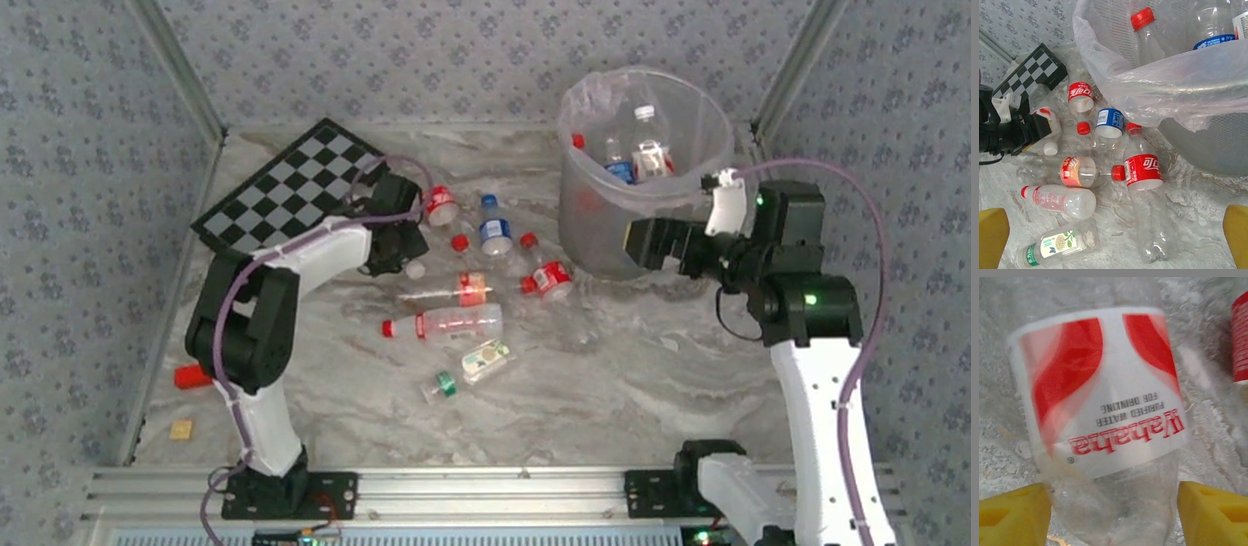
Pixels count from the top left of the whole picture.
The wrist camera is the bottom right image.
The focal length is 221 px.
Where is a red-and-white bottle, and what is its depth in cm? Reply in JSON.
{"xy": [1099, 388], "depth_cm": 6.5}
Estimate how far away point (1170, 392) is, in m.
0.074
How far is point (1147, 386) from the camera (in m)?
0.068
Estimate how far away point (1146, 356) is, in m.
0.069
